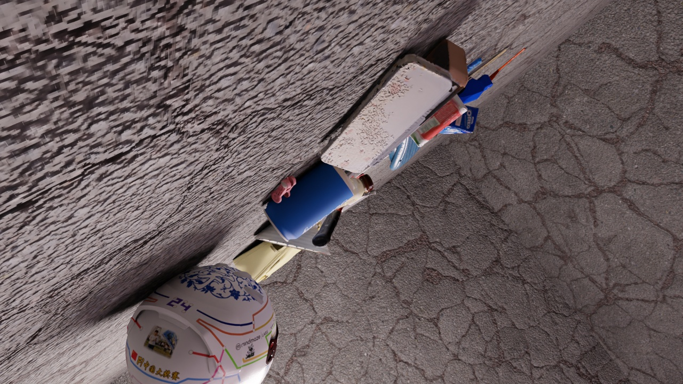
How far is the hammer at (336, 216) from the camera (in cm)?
114.0
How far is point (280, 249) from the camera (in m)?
1.265
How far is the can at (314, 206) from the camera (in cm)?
82.9
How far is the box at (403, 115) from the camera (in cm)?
66.5
